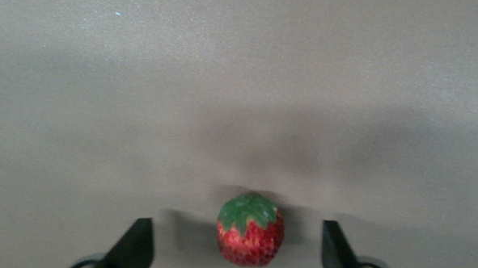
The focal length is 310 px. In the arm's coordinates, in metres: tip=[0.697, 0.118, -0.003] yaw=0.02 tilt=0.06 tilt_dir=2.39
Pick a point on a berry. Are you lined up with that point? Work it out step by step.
Berry: pixel (250, 231)
Going straight down, the gripper lands at: (240, 228)
Gap right in the picture ≈ 0.007 m
Gap up in the picture ≈ 0.011 m
Picture right, in the arm's axes = (cos(yaw), sin(yaw)) = (cos(0.02), sin(0.02)) = (1.000, 0.020)
Picture up, in the arm's axes = (-sin(yaw), cos(yaw)) = (-0.020, 1.000)
Move = gap right × picture right + gap up × picture up = 0.007 × (1.000, 0.020) + 0.011 × (-0.020, 1.000) = (0.007, 0.011) m
New position = tip + move = (0.697, 0.118) + (0.007, 0.011) = (0.704, 0.129) m
Distance to move = √(0.007² + 0.011²) = 0.013 m
Lined up (within 0.02 m)? 0.013 < 0.02, so yes
